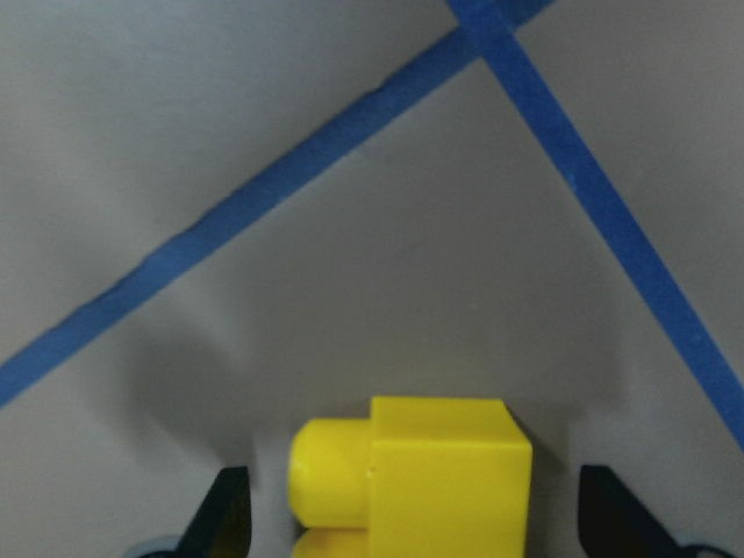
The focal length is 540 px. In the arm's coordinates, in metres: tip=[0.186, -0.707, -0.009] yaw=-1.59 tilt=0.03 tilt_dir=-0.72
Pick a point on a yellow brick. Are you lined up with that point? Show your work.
Yellow brick: pixel (423, 476)
Spot straight below the gripper: (416, 474)
Offset right in the picture: about -0.001 m
Offset up in the picture: about 0.014 m
Picture right, in the arm's axes = (cos(yaw), sin(yaw)) = (cos(-1.59), sin(-1.59)) = (-0.019, -1.000)
Picture up, in the arm's axes = (-sin(yaw), cos(yaw)) = (1.000, -0.019)
Move = offset right * picture right + offset up * picture up = -0.001 * (-0.019, -1.000) + 0.014 * (1.000, -0.019) = (0.014, 0.001) m
Target = tip + move = (0.186, -0.707) + (0.014, 0.001) = (0.200, -0.706) m
Length of the move = sqrt(0.014^2 + 0.001^2) = 0.014 m
Lined up (within 0.02 m)? 0.014 < 0.02, so yes
